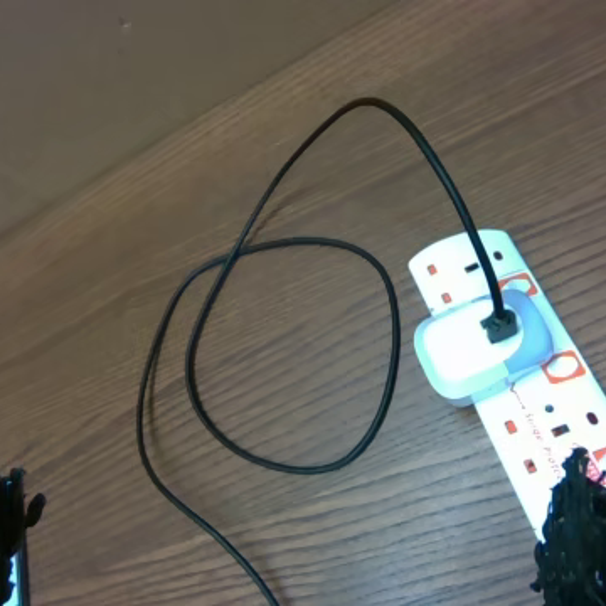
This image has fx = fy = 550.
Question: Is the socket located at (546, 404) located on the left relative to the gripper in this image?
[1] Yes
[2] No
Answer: [2]

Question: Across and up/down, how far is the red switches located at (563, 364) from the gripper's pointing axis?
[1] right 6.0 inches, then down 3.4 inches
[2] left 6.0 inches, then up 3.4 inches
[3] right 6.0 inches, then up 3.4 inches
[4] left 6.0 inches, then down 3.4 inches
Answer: [1]

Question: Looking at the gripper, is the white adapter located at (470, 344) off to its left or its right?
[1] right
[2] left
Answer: [1]

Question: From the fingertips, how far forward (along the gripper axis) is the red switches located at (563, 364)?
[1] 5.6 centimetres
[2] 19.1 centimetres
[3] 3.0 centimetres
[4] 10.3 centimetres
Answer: [2]

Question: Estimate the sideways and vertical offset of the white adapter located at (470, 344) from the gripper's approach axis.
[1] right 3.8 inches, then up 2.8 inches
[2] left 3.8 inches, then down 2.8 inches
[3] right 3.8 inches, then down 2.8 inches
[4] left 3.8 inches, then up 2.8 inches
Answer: [3]

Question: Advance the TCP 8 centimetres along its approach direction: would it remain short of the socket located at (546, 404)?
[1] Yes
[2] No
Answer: [1]

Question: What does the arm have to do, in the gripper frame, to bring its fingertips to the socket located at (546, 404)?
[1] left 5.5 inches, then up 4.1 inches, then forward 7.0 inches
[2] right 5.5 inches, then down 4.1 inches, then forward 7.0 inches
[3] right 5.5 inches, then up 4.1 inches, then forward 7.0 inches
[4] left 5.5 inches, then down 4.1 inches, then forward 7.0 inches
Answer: [2]

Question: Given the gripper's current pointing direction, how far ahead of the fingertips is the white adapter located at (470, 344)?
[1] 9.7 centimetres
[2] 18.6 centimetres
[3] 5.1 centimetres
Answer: [2]

